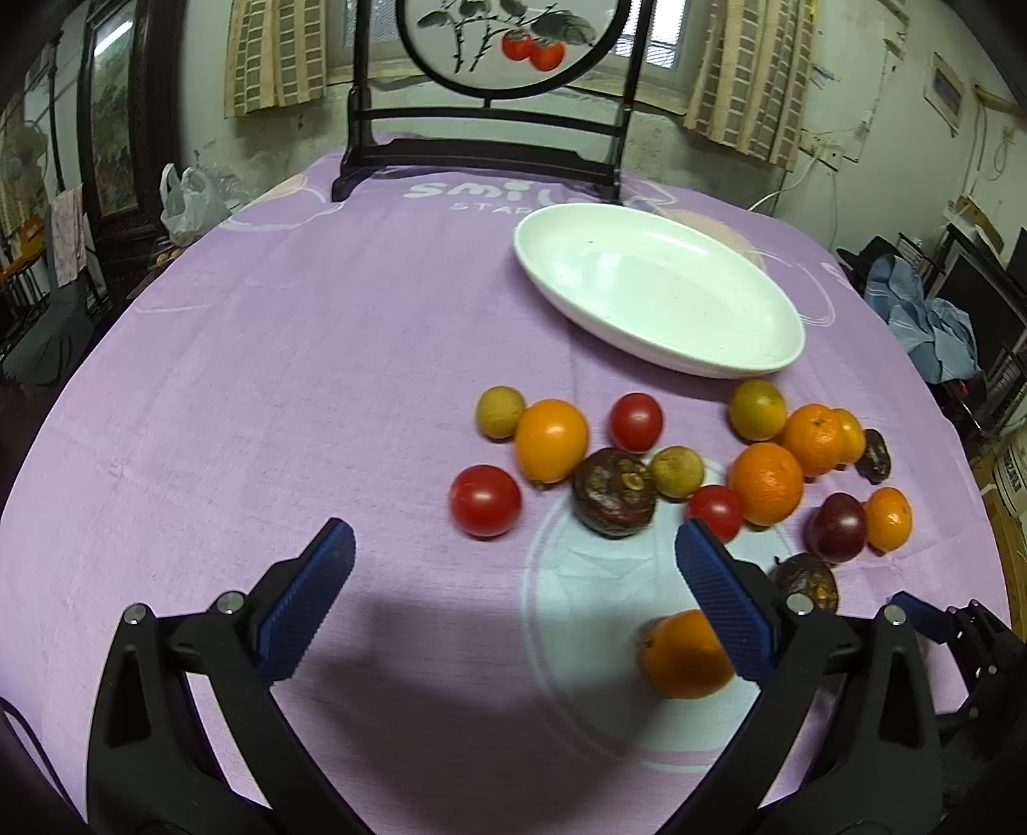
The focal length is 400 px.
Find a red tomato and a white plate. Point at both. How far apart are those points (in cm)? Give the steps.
Red tomato: pixel (483, 494), depth ≈ 15.1 cm
White plate: pixel (661, 291), depth ≈ 31.2 cm
Offset across the image ≈ 19.2 cm
Depth offset = 31.2 − 15.1 = 16.1 cm
Total distance = √(offset across the image² + depth offset²) = √(19.2² + 16.1²) = 25.1 cm
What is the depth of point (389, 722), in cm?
10.6
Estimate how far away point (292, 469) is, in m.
0.170
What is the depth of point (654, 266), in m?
0.343
